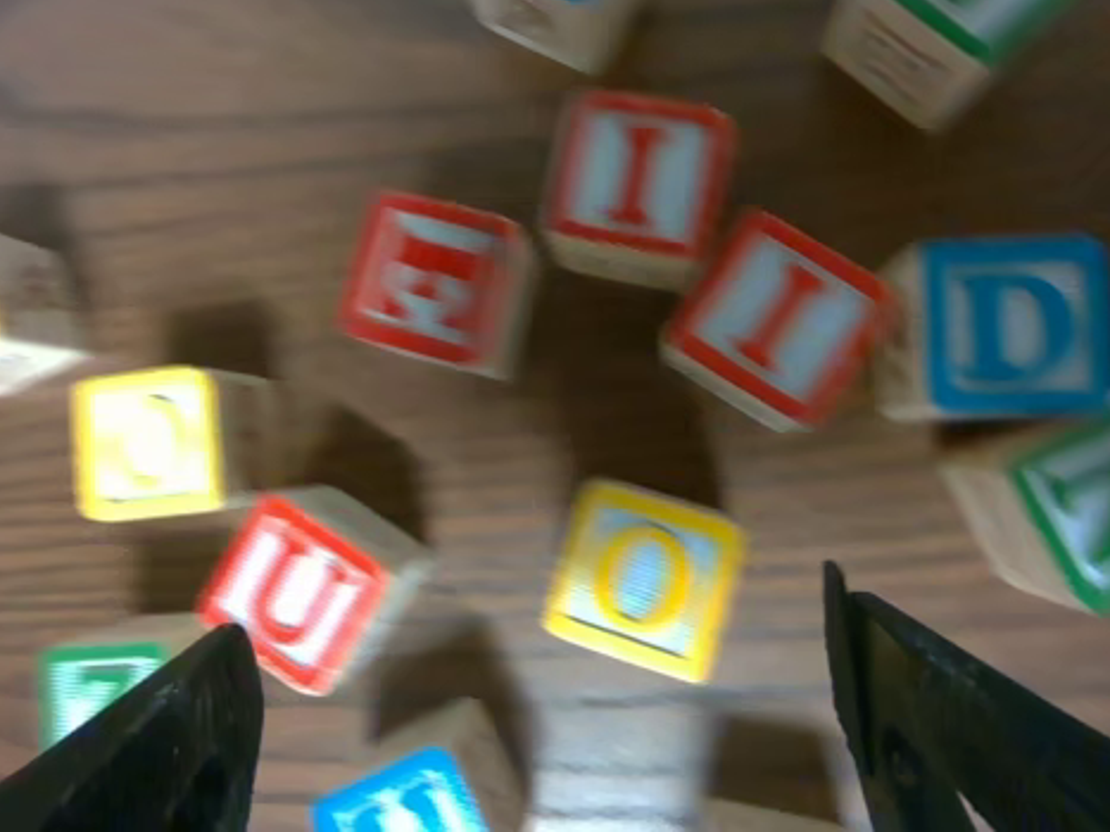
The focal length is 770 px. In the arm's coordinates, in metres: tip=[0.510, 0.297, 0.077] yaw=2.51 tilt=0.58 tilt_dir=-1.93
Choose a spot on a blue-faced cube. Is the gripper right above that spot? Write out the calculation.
Blue-faced cube: at (999, 353)
Spot straight below the gripper: (570, 622)
Error right in the image ~ 0.076 m
Error up in the image ~ 0.048 m
Image right, in the arm's axes = (cos(yaw), sin(yaw)) = (cos(2.51), sin(2.51)) = (-0.807, 0.590)
Image up, in the arm's axes = (-sin(yaw), cos(yaw)) = (-0.590, -0.807)
Move = error right * image right + error up * image up = 0.076 * (-0.807, 0.590) + 0.048 * (-0.590, -0.807) = (-0.090, 0.006) m
New position = tip + move = (0.510, 0.297) + (-0.090, 0.006) = (0.420, 0.303) m
Distance to move = sqrt((-0.090)**2 + 0.006**2) = 0.090 m
Lined up (within 0.02 m)? 0.090 >= 0.02, so no
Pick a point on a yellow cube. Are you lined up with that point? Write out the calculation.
Yellow cube: at (645, 574)
Spot straight below the gripper: (570, 622)
Error right in the image ~ 0.014 m
Error up in the image ~ 0.009 m
Image right, in the arm's axes = (cos(yaw), sin(yaw)) = (cos(2.51), sin(2.51)) = (-0.807, 0.590)
Image up, in the arm's axes = (-sin(yaw), cos(yaw)) = (-0.590, -0.807)
Move = error right * image right + error up * image up = 0.014 * (-0.807, 0.590) + 0.009 * (-0.590, -0.807) = (-0.017, 0.001) m
New position = tip + move = (0.510, 0.297) + (-0.017, 0.001) = (0.493, 0.298) m
Distance to move = sqrt((-0.017)**2 + 0.001**2) = 0.017 m
Lined up (within 0.02 m)? 0.017 < 0.02, so yes
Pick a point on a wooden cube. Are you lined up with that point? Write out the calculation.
Wooden cube: at (645, 146)
Spot straight below the gripper: (570, 622)
Error right in the image ~ 0.015 m
Error up in the image ~ 0.089 m
Image right, in the arm's axes = (cos(yaw), sin(yaw)) = (cos(2.51), sin(2.51)) = (-0.807, 0.590)
Image up, in the arm's axes = (-sin(yaw), cos(yaw)) = (-0.590, -0.807)
Move = error right * image right + error up * image up = 0.015 * (-0.807, 0.590) + 0.089 * (-0.590, -0.807) = (-0.065, -0.063) m
New position = tip + move = (0.510, 0.297) + (-0.065, -0.063) = (0.445, 0.234) m
Distance to move = sqrt((-0.065)**2 + (-0.063)**2) = 0.091 m
Lined up (within 0.02 m)? 0.091 >= 0.02, so no
